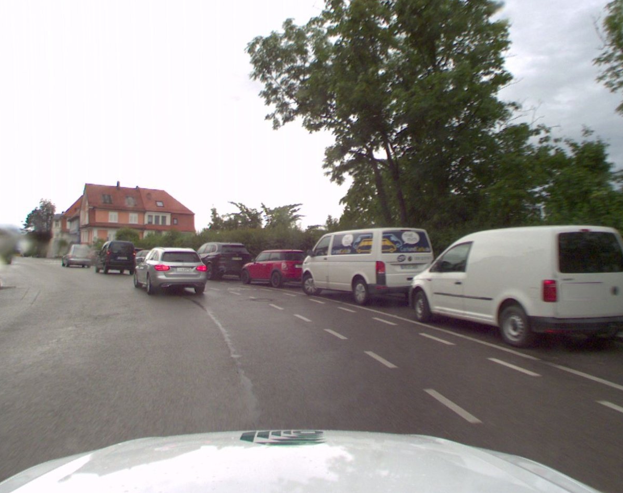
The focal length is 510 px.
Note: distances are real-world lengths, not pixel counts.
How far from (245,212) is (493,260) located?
101 ft

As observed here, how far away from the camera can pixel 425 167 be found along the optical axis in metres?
18.0

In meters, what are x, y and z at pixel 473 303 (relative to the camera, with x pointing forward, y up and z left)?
(8.77, -0.95, -2.67)

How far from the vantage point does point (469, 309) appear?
29.1ft

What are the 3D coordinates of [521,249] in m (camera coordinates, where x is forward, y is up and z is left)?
(7.91, -0.04, -3.13)

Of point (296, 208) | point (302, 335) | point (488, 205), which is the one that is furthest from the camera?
point (296, 208)

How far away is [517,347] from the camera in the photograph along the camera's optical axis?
775 cm

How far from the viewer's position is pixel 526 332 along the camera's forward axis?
25.0 feet

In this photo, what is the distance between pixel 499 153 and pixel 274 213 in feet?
70.4

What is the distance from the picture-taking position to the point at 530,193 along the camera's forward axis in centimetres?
1635

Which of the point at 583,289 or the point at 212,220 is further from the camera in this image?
the point at 212,220

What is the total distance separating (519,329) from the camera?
7.85 metres

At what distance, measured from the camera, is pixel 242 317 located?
427 inches

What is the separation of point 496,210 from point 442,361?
9844mm

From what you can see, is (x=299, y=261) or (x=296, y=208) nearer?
(x=299, y=261)

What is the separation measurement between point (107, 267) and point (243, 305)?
1597 cm

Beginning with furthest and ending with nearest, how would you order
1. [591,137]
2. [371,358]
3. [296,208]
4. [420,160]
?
[296,208] > [420,160] > [591,137] > [371,358]

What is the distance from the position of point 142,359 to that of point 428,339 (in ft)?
14.9

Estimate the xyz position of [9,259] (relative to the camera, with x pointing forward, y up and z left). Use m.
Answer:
(44.83, -1.19, 27.96)

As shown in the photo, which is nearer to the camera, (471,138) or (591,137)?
(591,137)

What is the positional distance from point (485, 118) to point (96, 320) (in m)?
12.9

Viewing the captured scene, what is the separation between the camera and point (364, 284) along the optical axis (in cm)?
1316

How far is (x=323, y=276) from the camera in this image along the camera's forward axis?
15.1 metres
